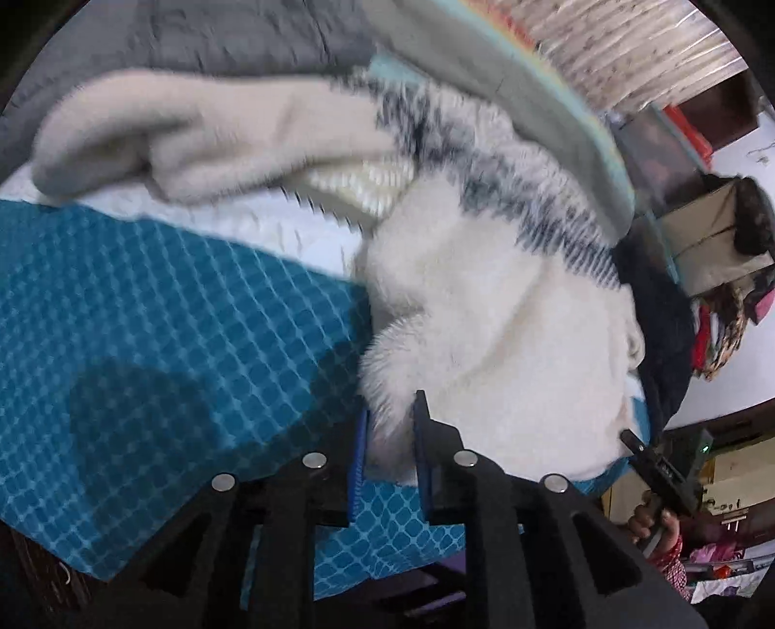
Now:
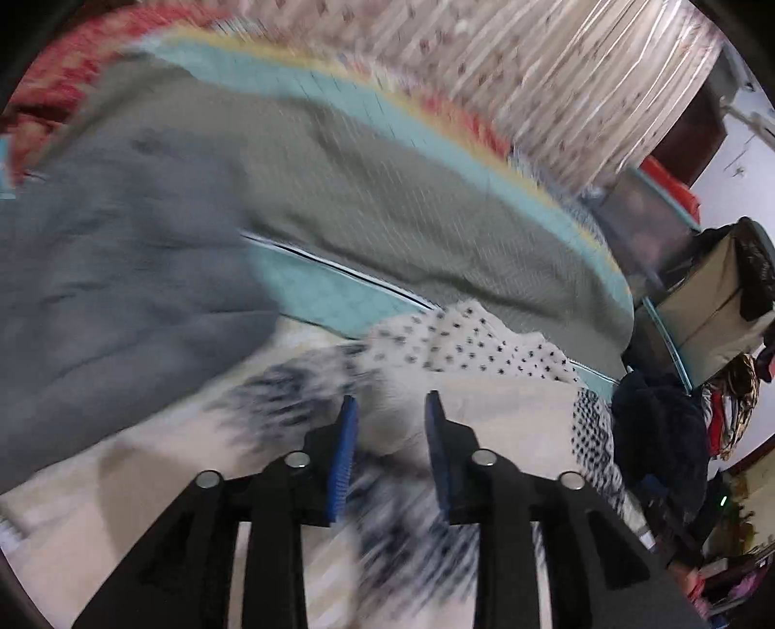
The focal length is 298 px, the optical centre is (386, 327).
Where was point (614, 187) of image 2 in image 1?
[634, 118]
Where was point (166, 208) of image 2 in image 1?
out of view
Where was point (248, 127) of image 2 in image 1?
out of view
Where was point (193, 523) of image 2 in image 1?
on the gripper
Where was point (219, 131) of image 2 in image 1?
out of view
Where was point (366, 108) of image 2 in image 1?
out of view
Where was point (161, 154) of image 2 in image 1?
out of view
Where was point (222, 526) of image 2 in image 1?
on the gripper
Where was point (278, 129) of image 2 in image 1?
out of view
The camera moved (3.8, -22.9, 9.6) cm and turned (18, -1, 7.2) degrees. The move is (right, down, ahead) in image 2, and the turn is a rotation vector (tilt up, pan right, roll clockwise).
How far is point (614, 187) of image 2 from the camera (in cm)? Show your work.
Match in image 1: (634, 118)
Lens distortion: too large to triangulate
Estimated depth ≈ 100.1 cm
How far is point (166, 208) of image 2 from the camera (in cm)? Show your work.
Match in image 1: out of view, so can't triangulate
Estimated depth ≈ 19.4 cm
